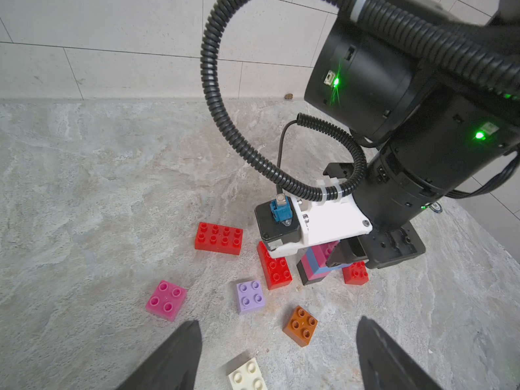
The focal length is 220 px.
<question>From the fingertips, how would one move along the gripper's axes to arrive at the cream brick seen at 248,375 (mm)? Just the number. Use signs: + is right and up and forward.</question>
<answer>[-32, -165, 66]</answer>
<question>How far do the fingertips need to slide left or right to match up with the orange-brown brick seen at 300,325 (mm)? Just the number. Use signs: + is right.</question>
<answer>25</answer>
<question>Looking down the gripper's axis, how far ahead of the tips is the orange-brown brick seen at 300,325 (mm)? Just the number.</question>
<answer>115</answer>
